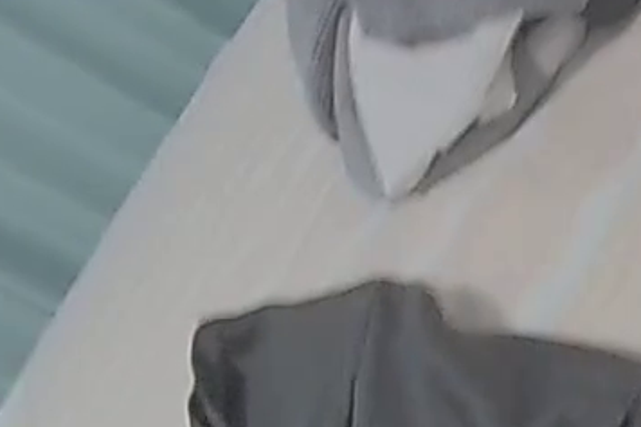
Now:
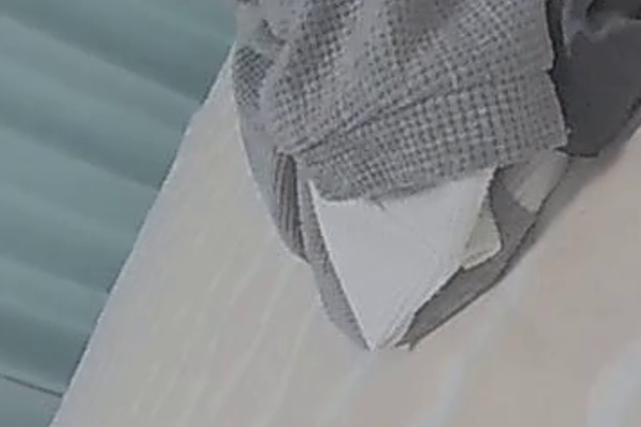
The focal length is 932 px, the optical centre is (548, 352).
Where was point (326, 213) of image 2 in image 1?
[363, 58]
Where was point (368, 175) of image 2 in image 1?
[410, 11]
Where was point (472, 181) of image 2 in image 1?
[500, 26]
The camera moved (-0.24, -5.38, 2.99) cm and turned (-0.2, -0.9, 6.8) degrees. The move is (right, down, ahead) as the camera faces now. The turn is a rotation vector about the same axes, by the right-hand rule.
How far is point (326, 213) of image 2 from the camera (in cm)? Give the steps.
Same point in image 1: (363, 58)
Lens distortion: too large to triangulate
Depth ≈ 31.9 cm
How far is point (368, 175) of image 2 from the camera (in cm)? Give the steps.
Same point in image 1: (410, 11)
Lens distortion: too large to triangulate
Depth ≈ 26.0 cm
